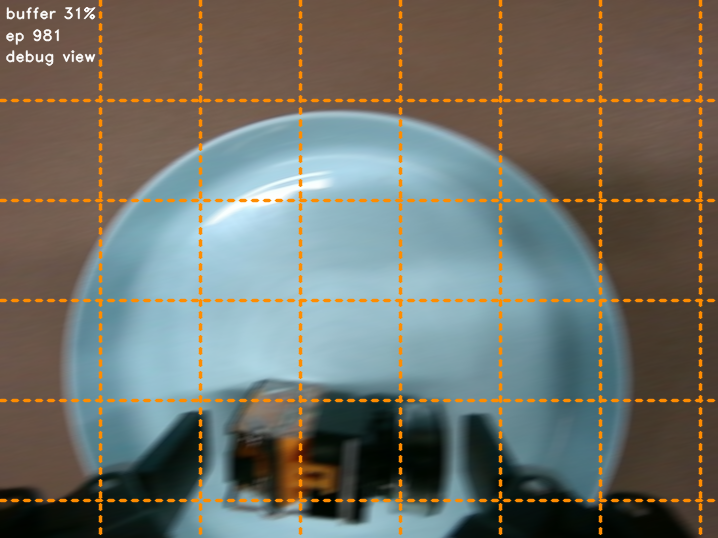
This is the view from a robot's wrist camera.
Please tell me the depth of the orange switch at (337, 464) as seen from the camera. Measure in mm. About 129 mm.
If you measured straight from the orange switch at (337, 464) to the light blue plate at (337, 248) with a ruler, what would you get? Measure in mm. About 69 mm.
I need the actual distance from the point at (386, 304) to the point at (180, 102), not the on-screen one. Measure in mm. About 100 mm.
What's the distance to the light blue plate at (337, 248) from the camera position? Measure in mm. About 151 mm.
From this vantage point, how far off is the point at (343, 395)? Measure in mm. About 160 mm.
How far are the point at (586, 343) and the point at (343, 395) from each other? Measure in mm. About 86 mm.
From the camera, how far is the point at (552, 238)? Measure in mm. About 138 mm.
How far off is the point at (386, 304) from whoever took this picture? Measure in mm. About 154 mm.
